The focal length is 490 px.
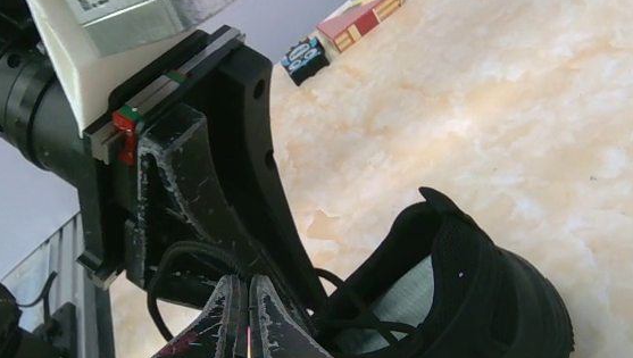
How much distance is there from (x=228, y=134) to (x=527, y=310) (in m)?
0.163

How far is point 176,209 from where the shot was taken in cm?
16.1

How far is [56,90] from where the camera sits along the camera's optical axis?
0.174m

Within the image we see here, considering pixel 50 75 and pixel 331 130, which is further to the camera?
pixel 331 130

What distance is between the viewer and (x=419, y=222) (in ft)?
0.781

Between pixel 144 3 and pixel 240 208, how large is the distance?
0.333 feet

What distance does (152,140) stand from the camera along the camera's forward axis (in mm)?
144

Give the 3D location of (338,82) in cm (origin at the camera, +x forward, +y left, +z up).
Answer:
(57.4, -2.3, 10.8)

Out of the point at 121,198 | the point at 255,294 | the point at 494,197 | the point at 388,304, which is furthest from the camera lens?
the point at 494,197

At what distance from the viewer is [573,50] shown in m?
0.416

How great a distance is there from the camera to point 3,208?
683mm

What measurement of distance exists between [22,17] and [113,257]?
98 mm

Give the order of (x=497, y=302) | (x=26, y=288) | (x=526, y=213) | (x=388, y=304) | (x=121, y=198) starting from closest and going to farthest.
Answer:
(x=121, y=198) < (x=497, y=302) < (x=388, y=304) < (x=526, y=213) < (x=26, y=288)

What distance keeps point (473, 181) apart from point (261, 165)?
0.231m

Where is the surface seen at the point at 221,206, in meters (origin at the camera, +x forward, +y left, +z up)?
(0.175, 0.035, -0.010)

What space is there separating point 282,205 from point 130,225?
0.062 metres

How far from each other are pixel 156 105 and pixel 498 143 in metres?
0.304

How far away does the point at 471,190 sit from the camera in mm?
375

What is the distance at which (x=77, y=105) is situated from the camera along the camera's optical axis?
14.0 centimetres

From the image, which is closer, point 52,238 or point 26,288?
point 26,288

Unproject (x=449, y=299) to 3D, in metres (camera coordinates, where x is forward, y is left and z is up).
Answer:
(0.219, -0.058, -0.053)

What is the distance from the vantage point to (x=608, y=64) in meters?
0.388

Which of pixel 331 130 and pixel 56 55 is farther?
pixel 331 130
